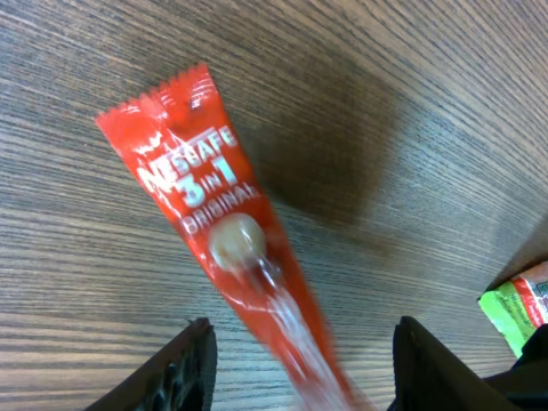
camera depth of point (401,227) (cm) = 18
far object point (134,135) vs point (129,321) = point (129,321)
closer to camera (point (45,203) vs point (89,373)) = point (45,203)
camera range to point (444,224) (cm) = 19
